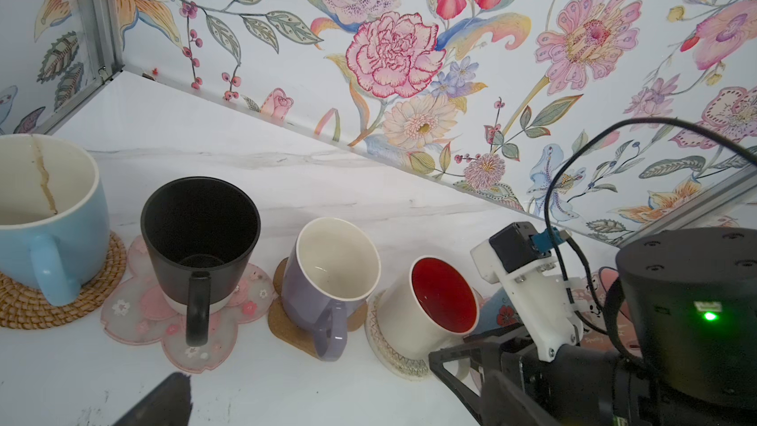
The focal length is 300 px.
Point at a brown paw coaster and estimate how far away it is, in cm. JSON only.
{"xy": [288, 332], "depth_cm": 31.6}
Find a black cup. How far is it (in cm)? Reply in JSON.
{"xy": [199, 214], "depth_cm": 28.6}
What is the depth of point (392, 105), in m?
0.557
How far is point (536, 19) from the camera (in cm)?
46.1
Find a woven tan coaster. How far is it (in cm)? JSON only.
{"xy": [6, 302], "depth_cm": 24.5}
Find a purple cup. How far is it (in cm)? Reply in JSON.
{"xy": [314, 295], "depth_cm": 26.4}
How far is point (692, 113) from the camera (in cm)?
54.8
